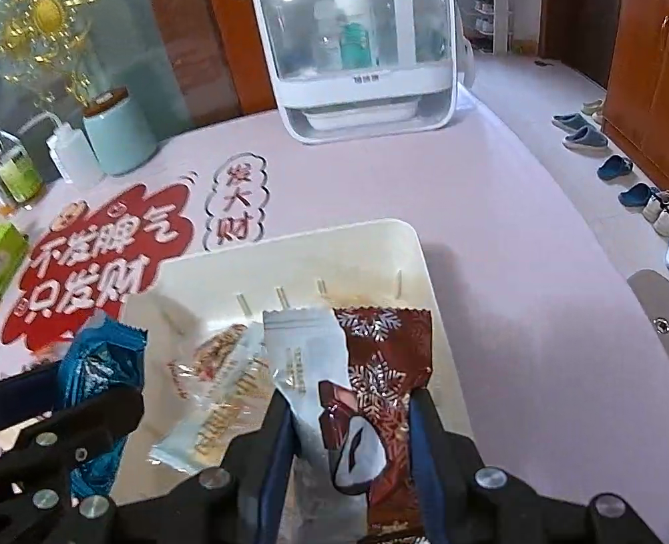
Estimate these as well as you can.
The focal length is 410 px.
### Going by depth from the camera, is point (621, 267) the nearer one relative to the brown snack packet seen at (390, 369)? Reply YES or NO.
NO

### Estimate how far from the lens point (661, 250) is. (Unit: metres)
1.236 metres

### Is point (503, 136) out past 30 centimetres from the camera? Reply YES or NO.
YES

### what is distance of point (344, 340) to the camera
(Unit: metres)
0.117 metres

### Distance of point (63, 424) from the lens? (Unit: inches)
3.9 inches

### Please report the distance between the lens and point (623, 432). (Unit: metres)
0.249 metres

